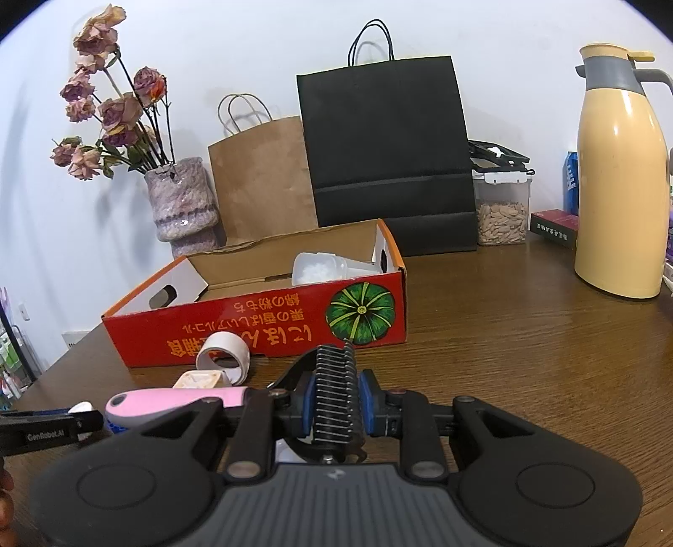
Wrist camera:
Estimate the camera's range to point x=177, y=138.
=> 56.3 cm
How far is point x=426, y=272 from me, looking through this camera?
=> 42.7 cm
I'd like to know how much farther point x=179, y=109 is than point x=391, y=79 from where the camera is.
=> 14.2 cm
How much distance separates the camera from point x=497, y=153?
=> 41.6 cm
Say the depth of point x=508, y=387.
=> 20.3 cm
